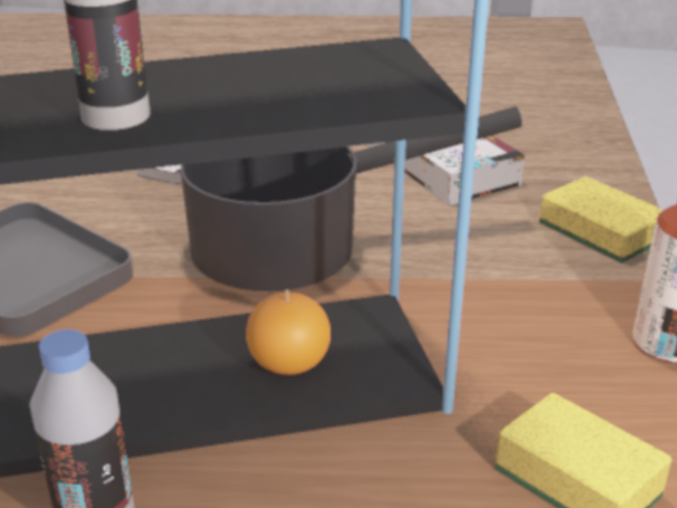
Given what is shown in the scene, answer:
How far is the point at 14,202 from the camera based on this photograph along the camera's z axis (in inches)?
43.52

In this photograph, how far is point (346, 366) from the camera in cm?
82.9

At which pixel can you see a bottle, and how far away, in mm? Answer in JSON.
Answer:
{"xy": [81, 440], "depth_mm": 635}

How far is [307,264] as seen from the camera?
0.946m

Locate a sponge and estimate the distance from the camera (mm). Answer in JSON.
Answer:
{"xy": [600, 219], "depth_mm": 1005}

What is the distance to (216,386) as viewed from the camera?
80.5 centimetres

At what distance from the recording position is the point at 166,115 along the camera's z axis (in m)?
0.671

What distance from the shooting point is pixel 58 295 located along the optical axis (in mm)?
940

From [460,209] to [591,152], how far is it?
0.551m

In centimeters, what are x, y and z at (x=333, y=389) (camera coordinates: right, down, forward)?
(-0.4, 10.9, 80.3)

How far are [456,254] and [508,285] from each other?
9.81 inches

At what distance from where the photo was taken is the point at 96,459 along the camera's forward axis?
648 mm

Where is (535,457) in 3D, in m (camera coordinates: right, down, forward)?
(0.138, 0.143, 0.709)

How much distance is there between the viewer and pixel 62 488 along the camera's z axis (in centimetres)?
65.8
